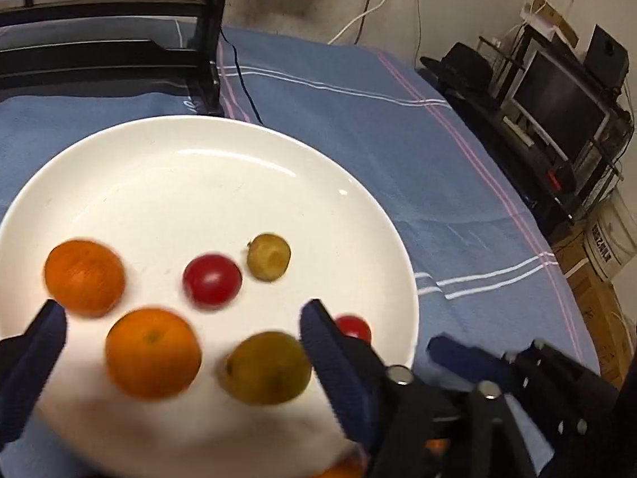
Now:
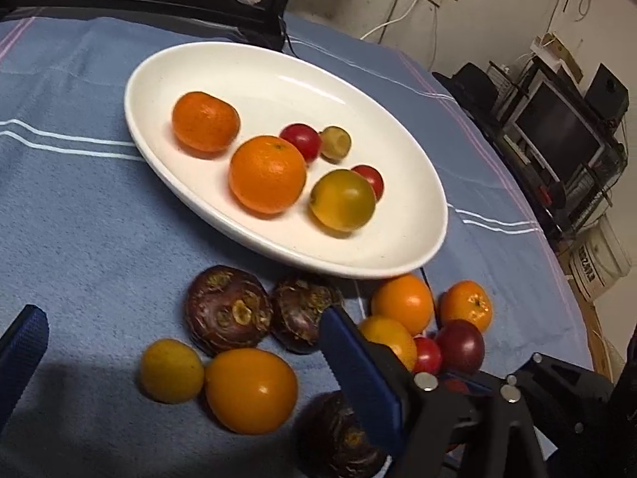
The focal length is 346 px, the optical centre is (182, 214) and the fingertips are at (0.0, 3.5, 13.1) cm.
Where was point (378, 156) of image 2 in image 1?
[337, 246]
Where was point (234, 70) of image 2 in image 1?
[147, 157]
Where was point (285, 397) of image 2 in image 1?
out of view
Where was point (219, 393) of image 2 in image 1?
out of view
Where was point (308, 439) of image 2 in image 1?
out of view
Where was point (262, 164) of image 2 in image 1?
[133, 365]
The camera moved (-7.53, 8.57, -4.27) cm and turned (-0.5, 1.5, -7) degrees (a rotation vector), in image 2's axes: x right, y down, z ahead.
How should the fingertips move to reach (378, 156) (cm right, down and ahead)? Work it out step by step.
Match in image 1: (337, 246)
Lens distortion: too large to triangulate
Depth ≈ 27.3 cm
Right of the camera ≈ 17.7 cm
Down from the camera ≈ -5.3 cm
From the fingertips = (right, down, depth) − fingertips = (17.7, -5.3, 27.3) − (0.0, 3.5, 13.1) = (17.7, -8.8, 14.2) cm
Between the fingers? no
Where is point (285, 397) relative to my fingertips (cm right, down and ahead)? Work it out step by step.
Match in image 1: out of view, so can't triangulate
Depth ≈ 11.5 cm
Right of the camera ≈ 3.9 cm
Down from the camera ≈ 7.0 cm
From the fingertips = (right, down, depth) − fingertips = (3.9, 7.0, 11.5) − (0.0, 3.5, 13.1) = (3.9, 3.5, -1.6) cm
Between the fingers? no
